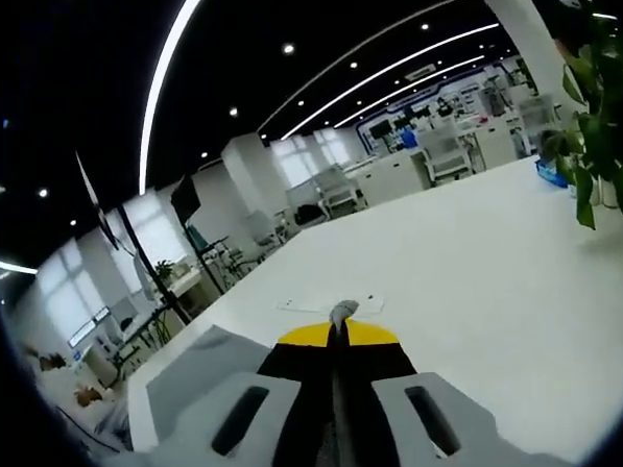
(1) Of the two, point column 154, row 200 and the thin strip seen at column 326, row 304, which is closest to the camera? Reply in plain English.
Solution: Point column 154, row 200 and the thin strip seen at column 326, row 304 differ in depth, and the closer of them is the thin strip seen at column 326, row 304.
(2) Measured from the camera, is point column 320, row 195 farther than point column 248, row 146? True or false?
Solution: false
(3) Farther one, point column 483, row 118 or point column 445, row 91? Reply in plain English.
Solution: Seen from the camera, of point column 483, row 118 and point column 445, row 91 the further one is point column 445, row 91.
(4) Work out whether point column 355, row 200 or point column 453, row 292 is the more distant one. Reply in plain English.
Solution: From the camera's viewpoint, the farther of point column 355, row 200 and point column 453, row 292 is point column 355, row 200.
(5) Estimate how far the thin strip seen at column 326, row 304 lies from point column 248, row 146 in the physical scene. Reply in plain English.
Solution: A string stretched from point column 248, row 146 to the thin strip seen at column 326, row 304 would measure 480 centimeters.
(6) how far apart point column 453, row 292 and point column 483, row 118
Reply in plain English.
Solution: A string stretched from point column 453, row 292 to point column 483, row 118 would measure 268 centimeters.
